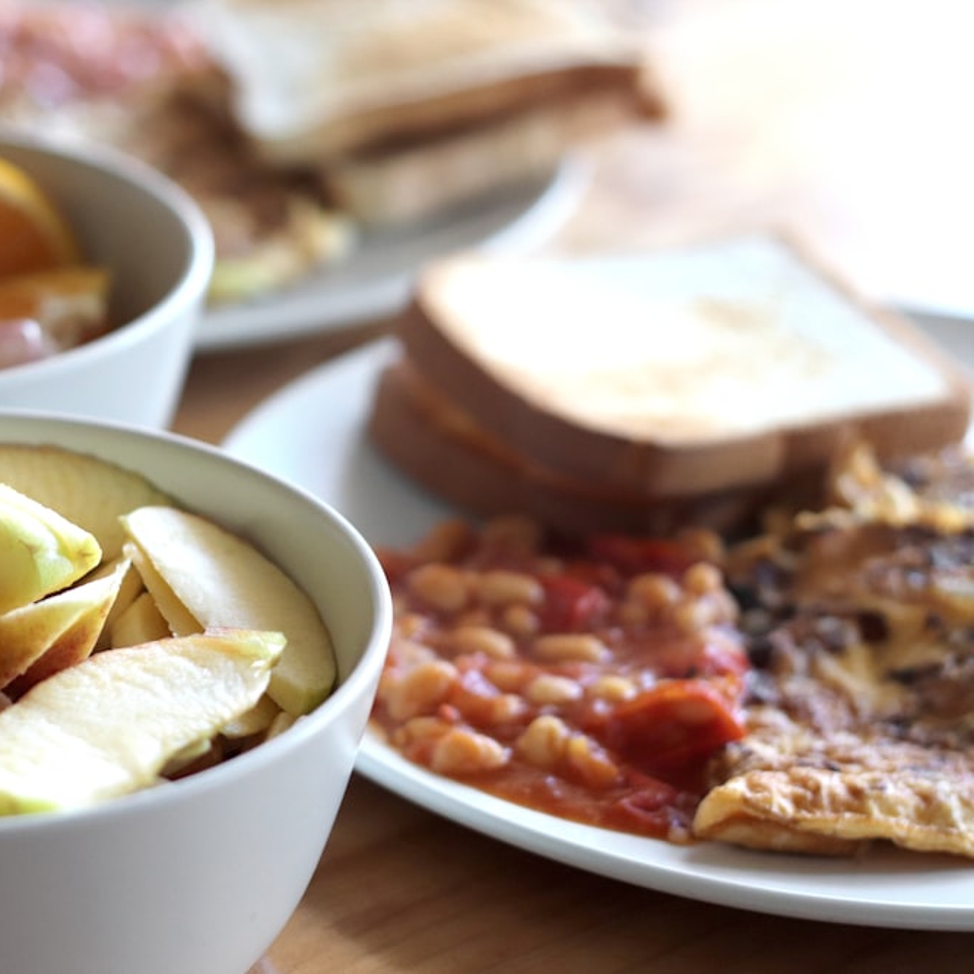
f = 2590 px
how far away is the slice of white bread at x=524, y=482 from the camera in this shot approximately 60.3 cm
